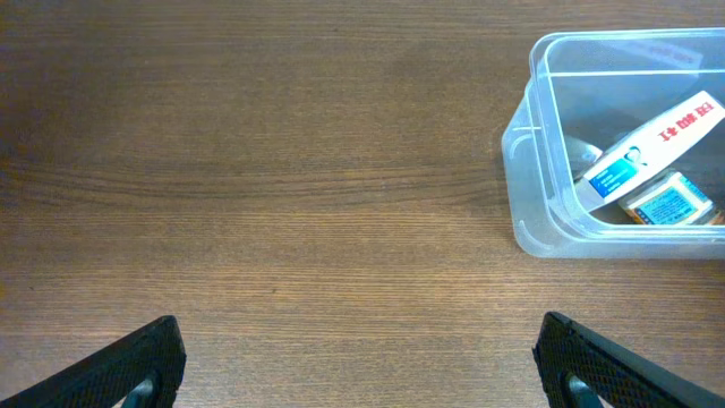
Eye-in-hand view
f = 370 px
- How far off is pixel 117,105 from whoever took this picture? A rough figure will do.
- approx. 0.34 m
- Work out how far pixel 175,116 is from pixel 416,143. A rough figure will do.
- approx. 0.22 m
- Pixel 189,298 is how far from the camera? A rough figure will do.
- approx. 0.28 m
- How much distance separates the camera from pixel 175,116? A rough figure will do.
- approx. 0.33 m
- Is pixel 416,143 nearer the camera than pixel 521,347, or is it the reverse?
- pixel 521,347
